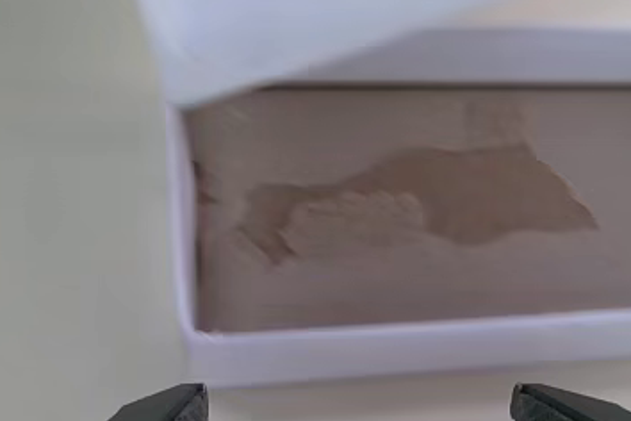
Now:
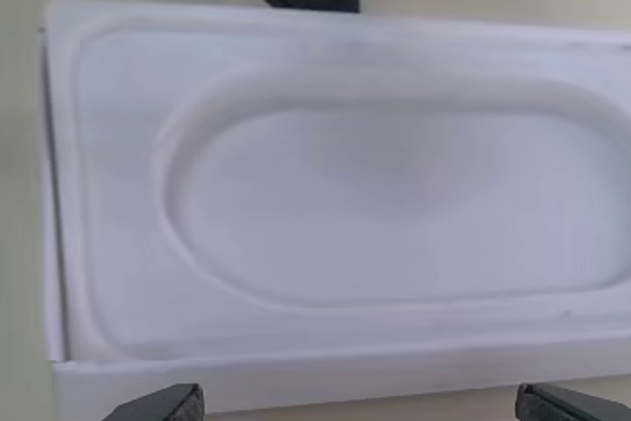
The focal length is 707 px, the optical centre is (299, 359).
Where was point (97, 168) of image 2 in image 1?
moved
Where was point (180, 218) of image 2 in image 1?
moved
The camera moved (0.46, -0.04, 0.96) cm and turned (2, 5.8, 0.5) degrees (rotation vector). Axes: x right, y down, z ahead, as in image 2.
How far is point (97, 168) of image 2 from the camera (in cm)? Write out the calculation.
Match in image 1: it moved, so can't triangulate
Estimated depth: about 15.4 cm
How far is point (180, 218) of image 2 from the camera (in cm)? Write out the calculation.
Match in image 1: it moved, so can't triangulate
Estimated depth: about 15.9 cm
